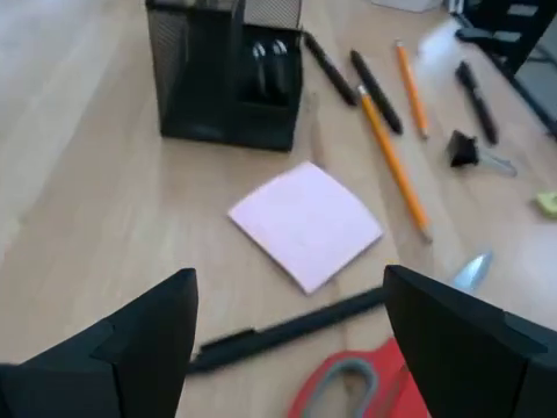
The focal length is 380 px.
**Question:** Relative to the gripper, how far over to the left or right is the red-handled scissors at 393,401 in mm? Use signs: + is right.
**Answer:** +53

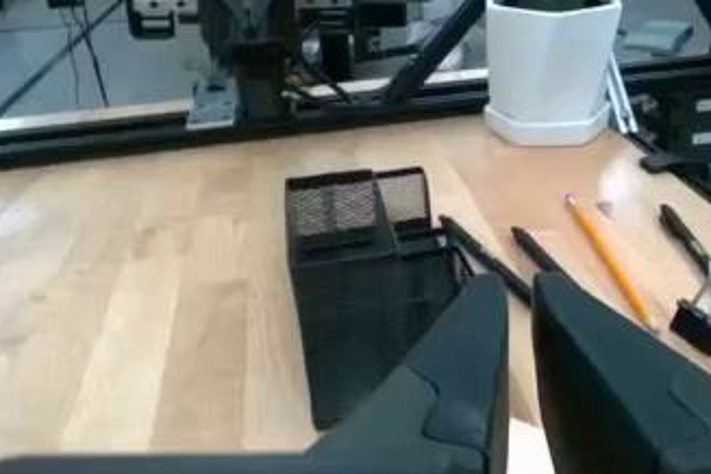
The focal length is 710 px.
**Question:** Relative to the gripper, how far over to the left or right is the binder clip at 694,325 in mm? Use signs: + is right.
**Answer:** +134

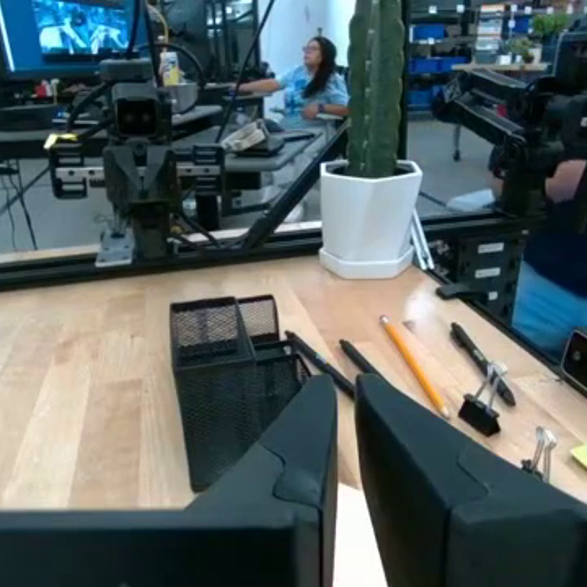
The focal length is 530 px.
**Question:** Relative to the gripper, how far over to the left or right is the binder clip at 476,413 in mm? Count right as positive.
**Answer:** +134

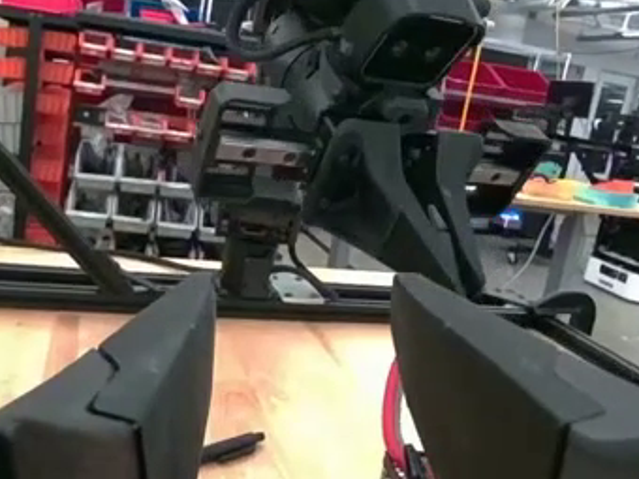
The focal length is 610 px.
**Question:** Relative to the gripper, how far over to the left or right is the black pen at 237,446 in mm? Count right as positive.
**Answer:** -15

